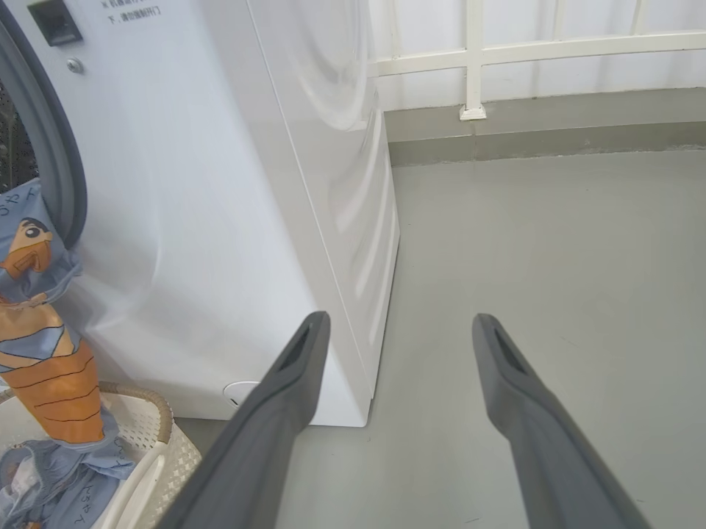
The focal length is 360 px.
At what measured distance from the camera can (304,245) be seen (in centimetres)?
25.3

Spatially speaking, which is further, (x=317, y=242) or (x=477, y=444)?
(x=477, y=444)

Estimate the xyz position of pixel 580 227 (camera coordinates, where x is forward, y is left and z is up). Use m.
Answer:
(0.591, -0.402, 0.065)

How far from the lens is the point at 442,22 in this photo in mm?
748

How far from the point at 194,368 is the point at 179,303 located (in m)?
0.108

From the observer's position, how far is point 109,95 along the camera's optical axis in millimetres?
214

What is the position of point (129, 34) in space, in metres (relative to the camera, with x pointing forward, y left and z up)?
(0.168, 0.102, 0.105)

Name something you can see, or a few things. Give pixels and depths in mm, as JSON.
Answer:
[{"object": "white railing", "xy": [581, 45], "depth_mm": 703}, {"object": "hanging clothes", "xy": [15, 293], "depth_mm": 276}, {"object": "basket", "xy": [155, 455], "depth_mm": 335}]

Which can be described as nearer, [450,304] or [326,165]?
[326,165]

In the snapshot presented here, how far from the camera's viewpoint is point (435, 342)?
0.504m

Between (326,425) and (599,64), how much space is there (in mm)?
983

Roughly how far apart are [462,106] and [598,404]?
774 mm

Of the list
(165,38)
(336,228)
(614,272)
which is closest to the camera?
(165,38)

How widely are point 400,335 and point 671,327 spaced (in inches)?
14.34

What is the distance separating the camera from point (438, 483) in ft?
1.213

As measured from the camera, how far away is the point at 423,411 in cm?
43.4

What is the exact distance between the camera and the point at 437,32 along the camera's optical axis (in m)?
0.763

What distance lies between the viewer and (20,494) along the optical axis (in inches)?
16.11
